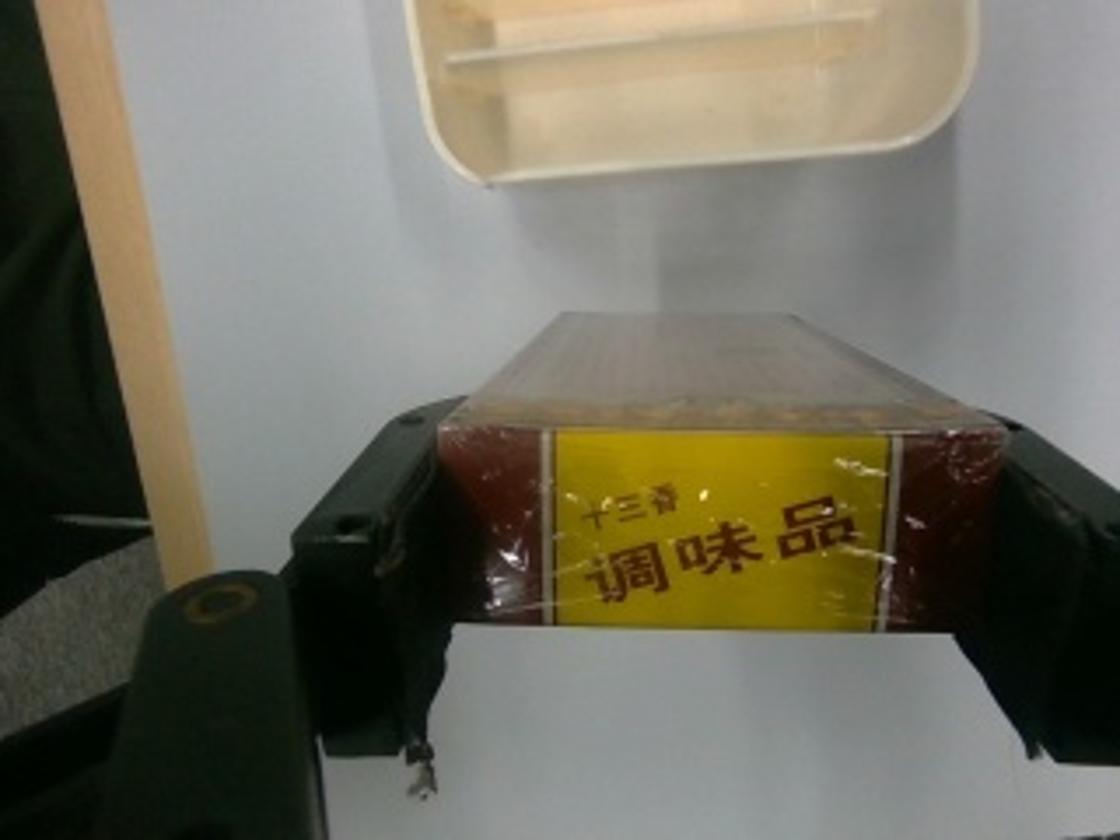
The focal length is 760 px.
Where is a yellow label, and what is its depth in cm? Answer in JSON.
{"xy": [719, 523], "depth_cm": 7.1}
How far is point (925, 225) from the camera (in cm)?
28.3
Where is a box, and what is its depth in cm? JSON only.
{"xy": [708, 474], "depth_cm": 6.9}
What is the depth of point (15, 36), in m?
0.30
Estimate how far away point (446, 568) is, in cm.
7.5
